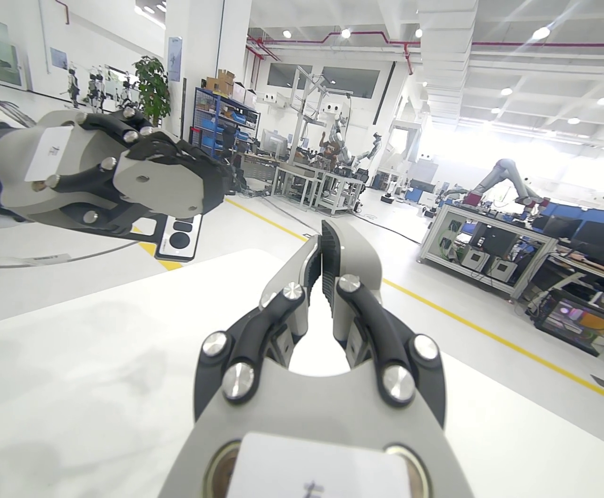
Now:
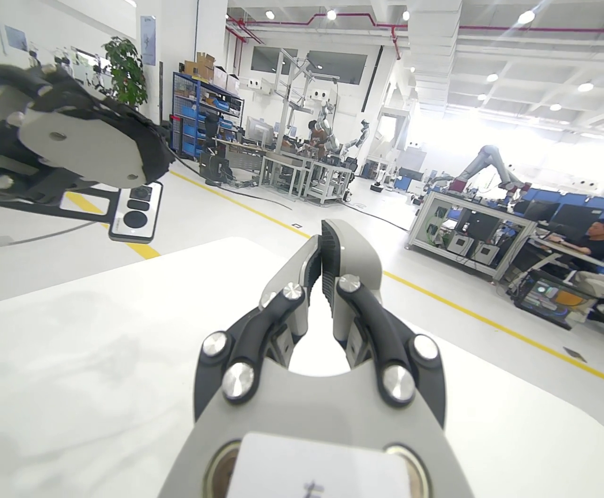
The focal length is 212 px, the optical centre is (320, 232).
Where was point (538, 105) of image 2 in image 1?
[554, 118]
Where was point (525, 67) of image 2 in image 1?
[541, 81]
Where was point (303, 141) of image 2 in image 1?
[315, 152]
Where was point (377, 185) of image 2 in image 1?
[388, 196]
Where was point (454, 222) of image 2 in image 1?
[468, 236]
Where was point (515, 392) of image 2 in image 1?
[542, 424]
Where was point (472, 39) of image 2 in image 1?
[485, 55]
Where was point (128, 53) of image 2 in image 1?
[156, 71]
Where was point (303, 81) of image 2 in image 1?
[317, 95]
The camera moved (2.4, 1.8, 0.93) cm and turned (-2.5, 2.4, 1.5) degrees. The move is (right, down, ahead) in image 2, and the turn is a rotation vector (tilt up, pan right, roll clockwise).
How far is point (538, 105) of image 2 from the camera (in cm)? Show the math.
Match in image 1: (554, 118)
Lens distortion: small
Corrected for the turn = (554, 118) rotated by (2.5, -2.4, -1.5) degrees = (537, 105)
Disparity in x = 537 − 538 = -1 px, too small to triangulate
Depth by eye ≈ 491.2 cm
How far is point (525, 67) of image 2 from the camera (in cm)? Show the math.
Match in image 1: (541, 81)
Lens distortion: small
Corrected for the turn = (541, 81) rotated by (2.5, -2.4, -1.5) degrees = (526, 68)
Disparity in x = 526 − 525 = 1 px, too small to triangulate
Depth by eye ≈ 441.2 cm
